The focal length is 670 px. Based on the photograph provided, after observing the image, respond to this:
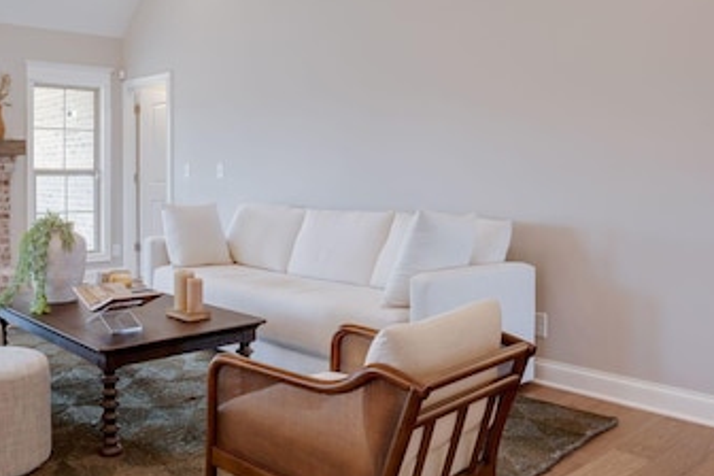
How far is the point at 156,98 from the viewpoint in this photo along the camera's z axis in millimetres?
6931

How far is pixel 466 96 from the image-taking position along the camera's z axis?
4.19m

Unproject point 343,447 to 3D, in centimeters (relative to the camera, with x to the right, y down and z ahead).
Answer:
(-5, 55, 185)

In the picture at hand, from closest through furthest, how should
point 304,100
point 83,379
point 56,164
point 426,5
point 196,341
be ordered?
1. point 196,341
2. point 83,379
3. point 426,5
4. point 304,100
5. point 56,164

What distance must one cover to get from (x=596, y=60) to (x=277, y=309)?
2.15 meters

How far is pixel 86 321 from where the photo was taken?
10.1 feet

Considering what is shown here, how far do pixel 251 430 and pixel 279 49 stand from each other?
385cm

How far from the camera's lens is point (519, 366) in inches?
82.4

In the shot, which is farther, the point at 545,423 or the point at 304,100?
the point at 304,100

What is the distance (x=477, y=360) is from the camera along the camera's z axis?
200 cm

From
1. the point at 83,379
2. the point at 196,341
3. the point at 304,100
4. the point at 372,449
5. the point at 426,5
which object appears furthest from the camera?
the point at 304,100

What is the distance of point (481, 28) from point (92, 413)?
305 centimetres

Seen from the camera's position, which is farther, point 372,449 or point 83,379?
point 83,379

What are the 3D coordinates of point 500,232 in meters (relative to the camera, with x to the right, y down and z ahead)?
(0.75, -0.04, 3.88)

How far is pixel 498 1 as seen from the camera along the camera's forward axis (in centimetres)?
399

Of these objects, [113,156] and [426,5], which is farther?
[113,156]

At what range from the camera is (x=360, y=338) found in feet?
8.37

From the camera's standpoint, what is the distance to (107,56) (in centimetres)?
686

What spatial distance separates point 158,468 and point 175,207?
98.0 inches

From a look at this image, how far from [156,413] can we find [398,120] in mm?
2447

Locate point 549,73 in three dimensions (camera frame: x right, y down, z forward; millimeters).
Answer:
(1027, -918, 3857)

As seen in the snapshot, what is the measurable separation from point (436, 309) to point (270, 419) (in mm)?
1426

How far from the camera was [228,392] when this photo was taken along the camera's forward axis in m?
2.16
